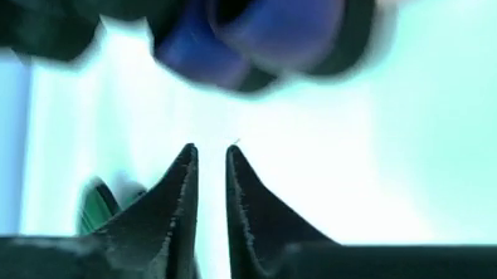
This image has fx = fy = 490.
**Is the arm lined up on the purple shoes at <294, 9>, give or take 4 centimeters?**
No

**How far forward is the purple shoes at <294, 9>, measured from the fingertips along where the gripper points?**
14.8 centimeters

